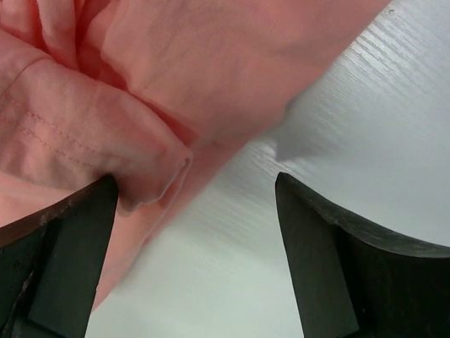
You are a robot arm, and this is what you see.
1. How far in front of the tool tip does the cloth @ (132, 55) sit along the tool axis, ignoring sideways offset? Tell me briefly.
The cloth: 2.3 cm.
2. To center the gripper on the cloth, go left or right? Answer in a sentence.
For the cloth, it's left.
